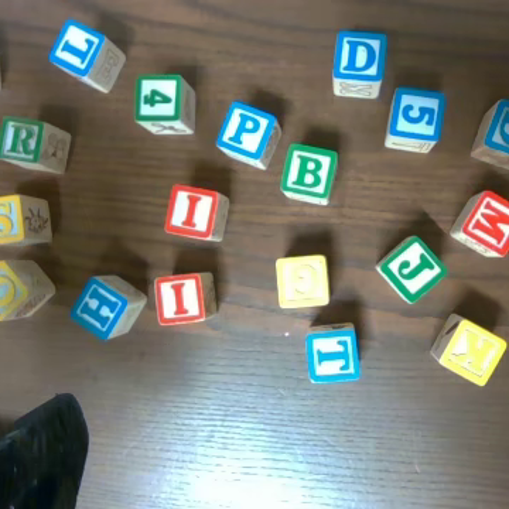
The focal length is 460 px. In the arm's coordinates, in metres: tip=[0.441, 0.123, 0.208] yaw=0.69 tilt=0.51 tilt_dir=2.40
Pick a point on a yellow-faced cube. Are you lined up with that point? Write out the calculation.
Yellow-faced cube: pixel (303, 289)
Where the gripper would land: (328, 332)
Error right in the image ≈ -0.015 m
Error up in the image ≈ 0.026 m
Image right, in the arm's axes = (cos(yaw), sin(yaw)) = (cos(0.69), sin(0.69)) = (0.771, 0.637)
Image up, in the arm's axes = (-sin(yaw), cos(yaw)) = (-0.637, 0.771)
Move = error right × image right + error up × image up = -0.015 × (0.771, 0.637) + 0.026 × (-0.637, 0.771) = (-0.028, 0.010) m
Target = tip + move = (0.441, 0.123) + (-0.028, 0.010) = (0.413, 0.133) m
Length of the move = √((-0.028)² + 0.010²) = 0.030 m
Lined up (within 0.02 m)? 0.030 ≥ 0.02, so no
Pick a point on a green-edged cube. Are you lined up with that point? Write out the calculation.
Green-edged cube: pixel (410, 267)
Where the gripper would land: (328, 332)
Error right in the image ≈ 0.049 m
Error up in the image ≈ 0.039 m
Image right, in the arm's axes = (cos(yaw), sin(yaw)) = (cos(0.69), sin(0.69)) = (0.771, 0.637)
Image up, in the arm's axes = (-sin(yaw), cos(yaw)) = (-0.637, 0.771)
Move = error right × image right + error up × image up = 0.049 × (0.771, 0.637) + 0.039 × (-0.637, 0.771) = (0.013, 0.061) m
Target = tip + move = (0.441, 0.123) + (0.013, 0.061) = (0.454, 0.184) m
Length of the move = √(0.013² + 0.061²) = 0.062 m
Lined up (within 0.02 m)? 0.062 ≥ 0.02, so no
